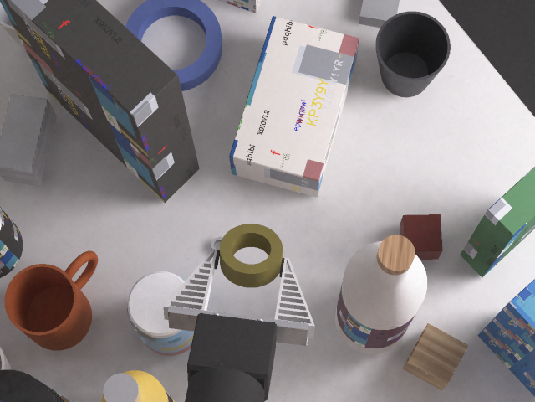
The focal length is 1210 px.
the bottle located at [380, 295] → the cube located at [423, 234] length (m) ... 0.22
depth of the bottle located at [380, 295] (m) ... 1.06
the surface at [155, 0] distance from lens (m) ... 1.35
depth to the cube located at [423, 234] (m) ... 1.26
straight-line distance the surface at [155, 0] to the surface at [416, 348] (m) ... 0.48
